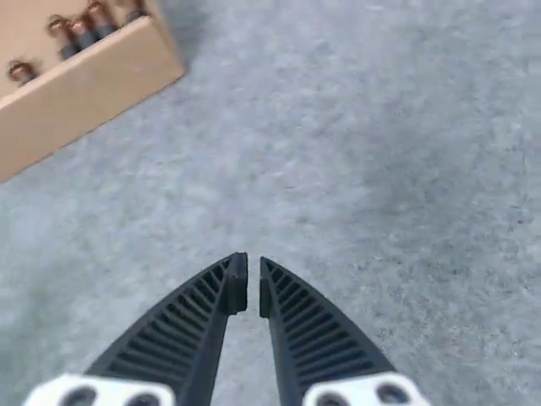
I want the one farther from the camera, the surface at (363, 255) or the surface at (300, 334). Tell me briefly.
The surface at (363, 255) is the farther one.
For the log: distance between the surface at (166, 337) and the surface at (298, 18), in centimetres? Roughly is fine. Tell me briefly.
I'd say 28cm.
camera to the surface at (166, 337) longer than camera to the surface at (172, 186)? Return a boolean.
False
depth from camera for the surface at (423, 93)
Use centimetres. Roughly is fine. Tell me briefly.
It's about 28cm away.
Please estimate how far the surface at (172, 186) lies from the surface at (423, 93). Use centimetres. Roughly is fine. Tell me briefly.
Approximately 20cm.
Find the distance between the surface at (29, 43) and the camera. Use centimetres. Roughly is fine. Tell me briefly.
Looks like 33cm.
